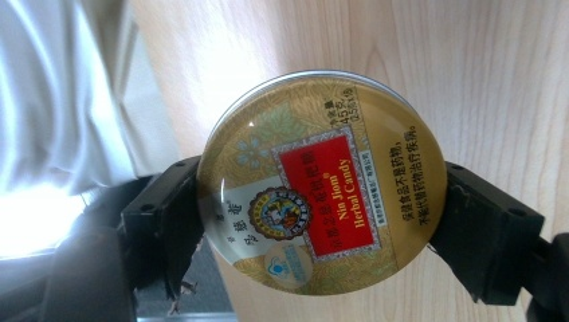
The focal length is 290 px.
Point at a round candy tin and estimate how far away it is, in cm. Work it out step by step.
Location: (322, 172)
Opposite edges: (199, 183), (446, 183)
Apparent size = 446 - 199 = 247 px
Physical size ≈ 6.6 cm
Distance from the camera = focal length × physical size / apparent size = 290 × 6.6 / 247 = 7.7 cm
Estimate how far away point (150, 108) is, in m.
0.221
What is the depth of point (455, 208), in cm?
7.8
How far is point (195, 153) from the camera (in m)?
0.190
